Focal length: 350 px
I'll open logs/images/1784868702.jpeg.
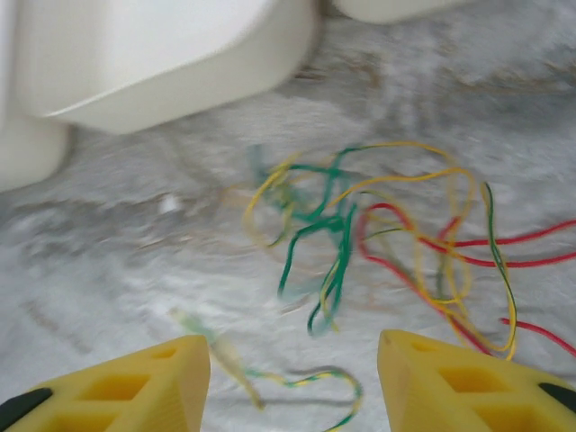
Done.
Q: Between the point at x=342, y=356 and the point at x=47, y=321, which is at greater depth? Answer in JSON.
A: {"value": "point at x=47, y=321"}
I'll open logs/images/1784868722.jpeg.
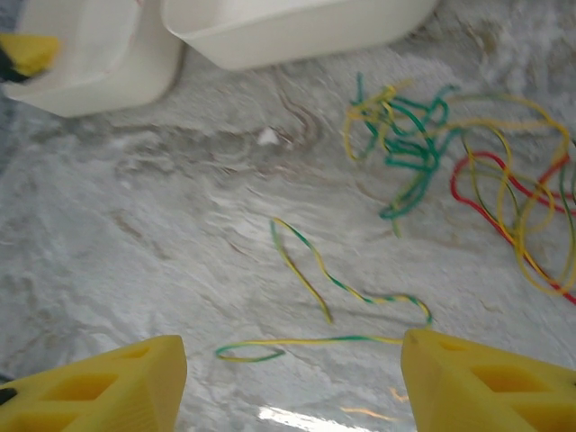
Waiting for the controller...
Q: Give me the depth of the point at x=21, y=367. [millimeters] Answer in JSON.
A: {"value_mm": 447}
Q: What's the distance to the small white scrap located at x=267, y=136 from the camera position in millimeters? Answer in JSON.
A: {"value_mm": 346}
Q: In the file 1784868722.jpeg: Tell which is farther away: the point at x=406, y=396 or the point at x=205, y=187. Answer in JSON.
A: {"value": "point at x=205, y=187"}
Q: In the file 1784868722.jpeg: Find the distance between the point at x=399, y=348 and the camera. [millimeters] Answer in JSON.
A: {"value_mm": 253}
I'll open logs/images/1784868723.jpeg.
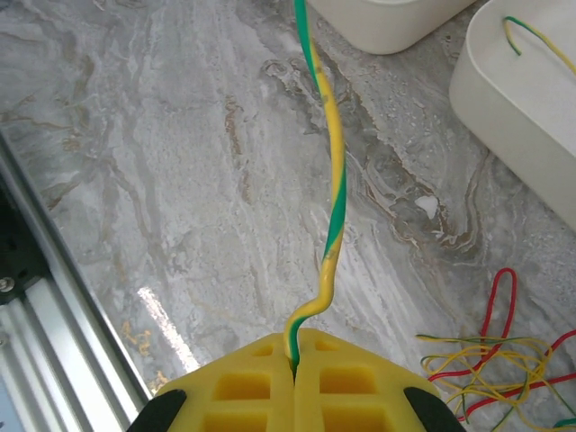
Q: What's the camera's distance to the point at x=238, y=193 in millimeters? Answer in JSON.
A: {"value_mm": 338}
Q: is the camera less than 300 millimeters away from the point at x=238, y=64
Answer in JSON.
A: {"value": false}
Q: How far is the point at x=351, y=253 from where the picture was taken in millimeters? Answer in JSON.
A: {"value_mm": 310}
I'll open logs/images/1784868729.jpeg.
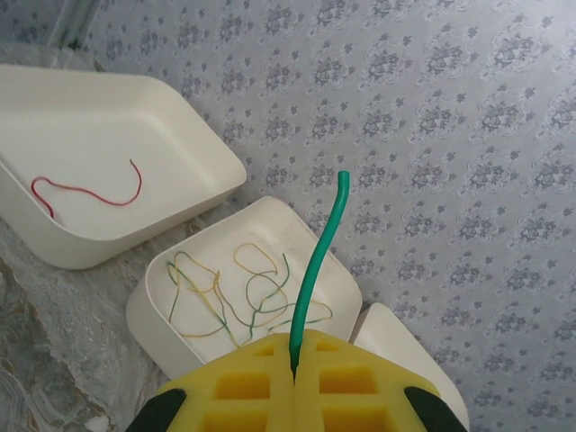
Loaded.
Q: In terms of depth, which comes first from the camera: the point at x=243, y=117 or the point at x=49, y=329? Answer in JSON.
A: {"value": "point at x=49, y=329"}
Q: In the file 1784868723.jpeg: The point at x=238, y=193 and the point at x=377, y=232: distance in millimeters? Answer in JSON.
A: {"value_mm": 135}
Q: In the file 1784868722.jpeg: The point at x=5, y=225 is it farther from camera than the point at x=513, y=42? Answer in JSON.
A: {"value": true}
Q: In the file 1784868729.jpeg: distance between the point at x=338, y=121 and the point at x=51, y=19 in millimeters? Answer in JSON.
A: {"value_mm": 571}
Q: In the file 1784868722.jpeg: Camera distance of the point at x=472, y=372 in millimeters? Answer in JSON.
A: {"value_mm": 69}
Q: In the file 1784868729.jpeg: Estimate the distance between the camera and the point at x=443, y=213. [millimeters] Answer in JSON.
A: {"value_mm": 578}
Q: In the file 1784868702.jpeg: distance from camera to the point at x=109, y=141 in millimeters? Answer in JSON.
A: {"value_mm": 362}
